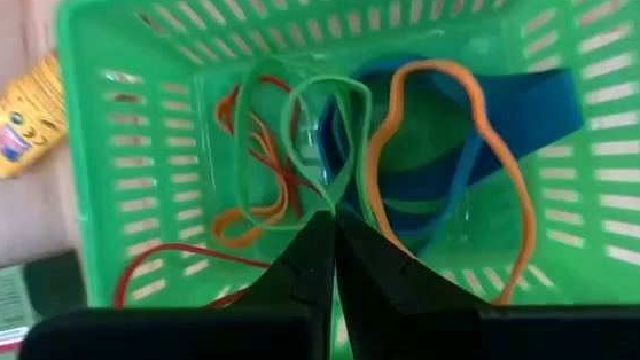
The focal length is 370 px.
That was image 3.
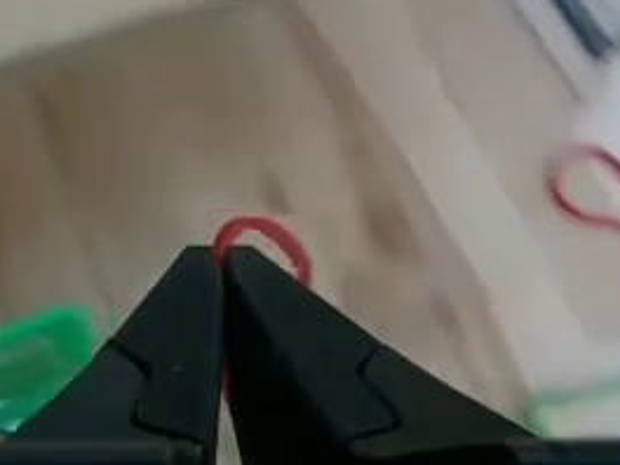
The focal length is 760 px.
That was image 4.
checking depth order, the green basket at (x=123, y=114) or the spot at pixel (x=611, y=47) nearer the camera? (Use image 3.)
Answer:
The spot at pixel (x=611, y=47).
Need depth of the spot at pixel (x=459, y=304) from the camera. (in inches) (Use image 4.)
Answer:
13.1 inches.
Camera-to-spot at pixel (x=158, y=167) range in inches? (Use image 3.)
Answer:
5.2 inches.
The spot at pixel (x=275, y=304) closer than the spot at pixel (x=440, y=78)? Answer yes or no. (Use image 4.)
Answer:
Yes.
